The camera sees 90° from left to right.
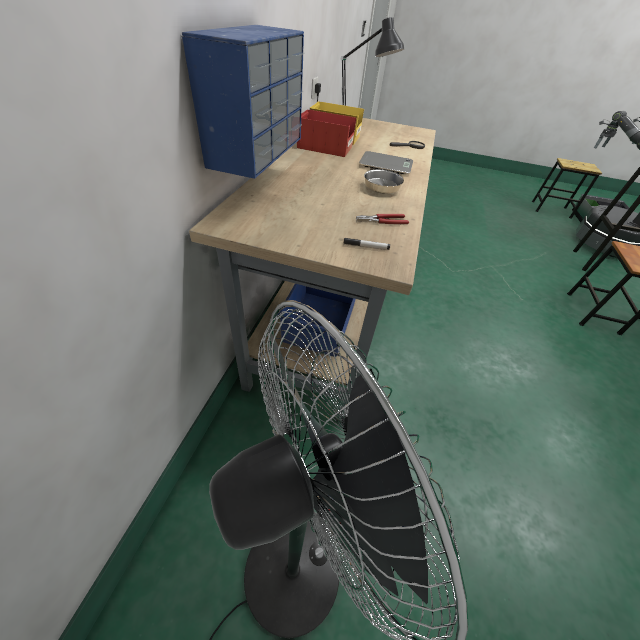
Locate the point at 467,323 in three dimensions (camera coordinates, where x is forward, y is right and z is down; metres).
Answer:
(2.053, 0.945, 0.022)

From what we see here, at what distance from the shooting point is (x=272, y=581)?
106.6cm

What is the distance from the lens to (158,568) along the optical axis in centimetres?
109.1

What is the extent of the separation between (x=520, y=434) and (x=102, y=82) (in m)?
1.935

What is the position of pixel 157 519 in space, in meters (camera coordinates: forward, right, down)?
(1.188, -0.603, 0.740)

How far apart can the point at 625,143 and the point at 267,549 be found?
5109 millimetres

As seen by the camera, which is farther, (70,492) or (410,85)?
(410,85)

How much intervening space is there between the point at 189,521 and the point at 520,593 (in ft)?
3.959

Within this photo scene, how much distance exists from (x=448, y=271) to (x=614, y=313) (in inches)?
45.15

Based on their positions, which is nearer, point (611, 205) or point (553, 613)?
point (553, 613)

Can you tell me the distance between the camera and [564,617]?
3.560 ft

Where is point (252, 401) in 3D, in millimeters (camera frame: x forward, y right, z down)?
(1553, -327, 395)

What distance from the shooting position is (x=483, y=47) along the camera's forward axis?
3.352 metres

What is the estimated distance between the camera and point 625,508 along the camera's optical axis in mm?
1344

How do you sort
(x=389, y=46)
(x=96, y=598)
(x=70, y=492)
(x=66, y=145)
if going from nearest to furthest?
(x=66, y=145)
(x=70, y=492)
(x=96, y=598)
(x=389, y=46)

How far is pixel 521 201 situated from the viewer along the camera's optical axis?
344.4cm

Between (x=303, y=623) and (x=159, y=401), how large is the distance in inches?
32.94

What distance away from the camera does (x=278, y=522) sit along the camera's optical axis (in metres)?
0.338

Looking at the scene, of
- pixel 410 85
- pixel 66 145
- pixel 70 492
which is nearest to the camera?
pixel 66 145

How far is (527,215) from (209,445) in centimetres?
352.8

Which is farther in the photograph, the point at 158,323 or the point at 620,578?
the point at 620,578

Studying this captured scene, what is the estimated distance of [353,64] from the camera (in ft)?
7.515

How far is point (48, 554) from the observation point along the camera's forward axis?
754 millimetres
